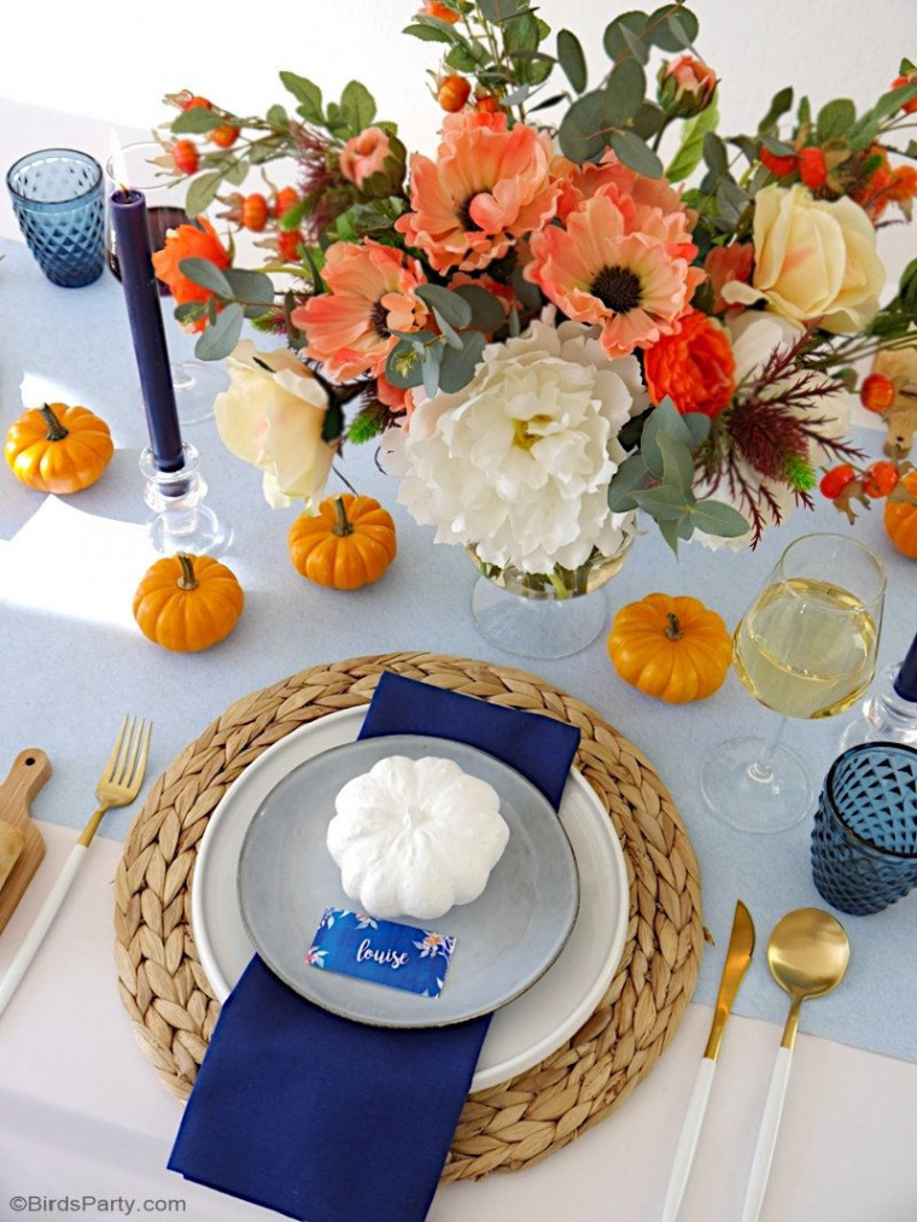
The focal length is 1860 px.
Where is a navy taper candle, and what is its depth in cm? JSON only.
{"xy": [146, 327], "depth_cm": 125.7}
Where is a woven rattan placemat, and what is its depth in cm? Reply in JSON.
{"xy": [496, 1109], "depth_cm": 109.0}
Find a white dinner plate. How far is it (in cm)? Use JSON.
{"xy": [514, 1019], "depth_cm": 110.6}
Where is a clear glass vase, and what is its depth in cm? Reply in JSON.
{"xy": [544, 603], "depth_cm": 137.4}
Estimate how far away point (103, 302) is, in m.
1.63
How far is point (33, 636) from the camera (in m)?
1.35
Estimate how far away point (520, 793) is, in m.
1.19
